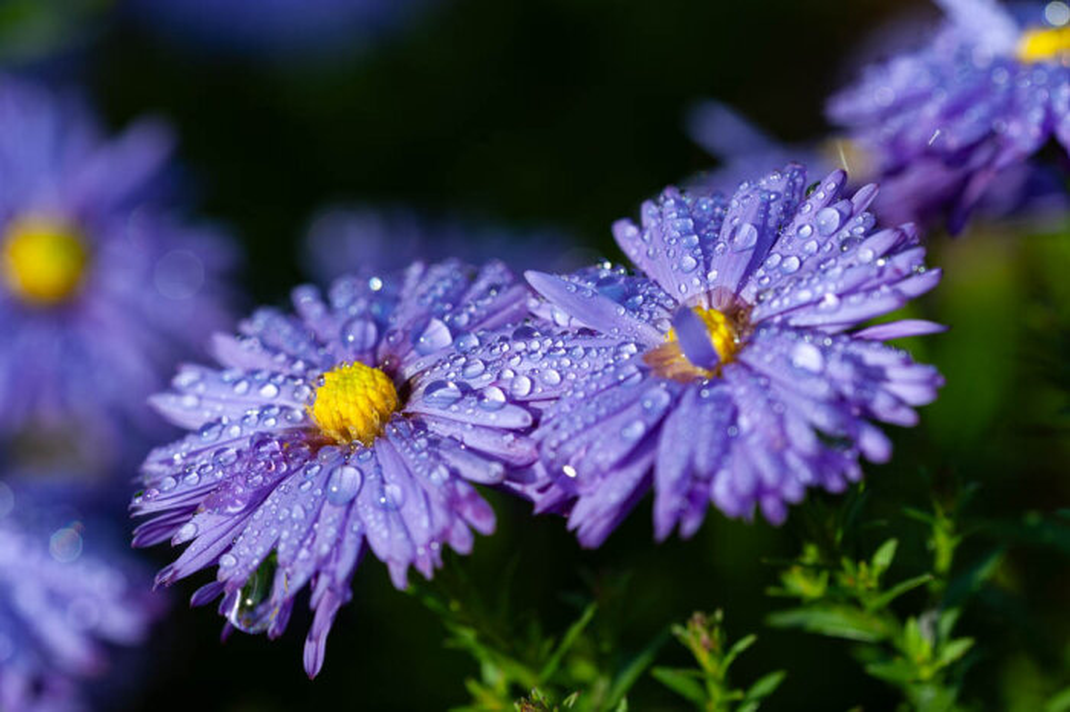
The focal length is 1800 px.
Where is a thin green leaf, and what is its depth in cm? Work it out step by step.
Location: (833, 622)
Endpoints: (769, 616), (890, 631)
Span in pixels = sqrt((890 - 769)^2 + (631 - 616)^2) = 122 px
True span: about 1.0 cm
Distance = focal length * true span / span in pixels = 1800 * 1.0 / 122 = 14.8 cm
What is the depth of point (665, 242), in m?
0.146
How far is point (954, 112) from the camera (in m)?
0.171
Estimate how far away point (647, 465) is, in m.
0.131
